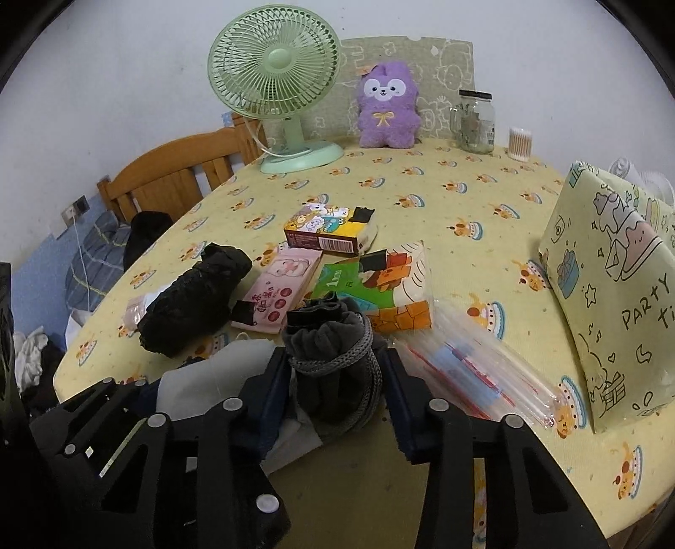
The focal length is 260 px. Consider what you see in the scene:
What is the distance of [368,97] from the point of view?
0.442 m

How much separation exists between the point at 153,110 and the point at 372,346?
1006 mm

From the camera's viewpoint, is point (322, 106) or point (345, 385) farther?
point (322, 106)

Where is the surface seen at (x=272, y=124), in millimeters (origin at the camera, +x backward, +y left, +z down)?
(-598, 173, -454)

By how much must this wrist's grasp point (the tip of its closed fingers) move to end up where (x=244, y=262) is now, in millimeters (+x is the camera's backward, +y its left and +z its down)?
(-62, 71, -57)

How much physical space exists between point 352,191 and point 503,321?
0.820 ft

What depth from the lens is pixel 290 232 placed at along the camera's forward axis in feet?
0.740

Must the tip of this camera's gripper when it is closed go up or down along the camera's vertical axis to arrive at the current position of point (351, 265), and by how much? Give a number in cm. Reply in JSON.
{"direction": "up", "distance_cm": 5.2}

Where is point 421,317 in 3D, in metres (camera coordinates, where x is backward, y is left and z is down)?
(-0.121, -0.042, 0.014)

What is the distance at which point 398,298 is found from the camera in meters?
0.124

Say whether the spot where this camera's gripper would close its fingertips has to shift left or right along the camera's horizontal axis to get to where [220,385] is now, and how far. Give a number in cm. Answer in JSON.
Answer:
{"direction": "left", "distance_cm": 5.5}

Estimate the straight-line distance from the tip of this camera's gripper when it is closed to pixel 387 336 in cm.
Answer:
2.9

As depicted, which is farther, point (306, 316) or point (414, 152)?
point (414, 152)

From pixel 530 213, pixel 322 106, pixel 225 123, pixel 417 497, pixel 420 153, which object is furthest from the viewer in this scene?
pixel 225 123

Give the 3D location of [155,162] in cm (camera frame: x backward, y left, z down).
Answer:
(-69.3, 65.0, -46.0)

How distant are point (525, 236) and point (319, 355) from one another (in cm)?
24.4

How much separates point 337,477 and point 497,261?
0.657 ft

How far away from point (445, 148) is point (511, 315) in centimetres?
46.6

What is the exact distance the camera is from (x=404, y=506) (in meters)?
0.083

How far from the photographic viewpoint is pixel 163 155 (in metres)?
0.670

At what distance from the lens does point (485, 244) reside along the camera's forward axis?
0.688 ft

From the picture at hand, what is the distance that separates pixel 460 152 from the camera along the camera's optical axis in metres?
0.445

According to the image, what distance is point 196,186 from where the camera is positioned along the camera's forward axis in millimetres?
758

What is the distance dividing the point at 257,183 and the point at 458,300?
0.389 m

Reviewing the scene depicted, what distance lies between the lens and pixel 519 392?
0.338ft

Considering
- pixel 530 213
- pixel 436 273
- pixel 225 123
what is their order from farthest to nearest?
pixel 225 123 > pixel 530 213 > pixel 436 273

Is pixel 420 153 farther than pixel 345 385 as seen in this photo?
Yes
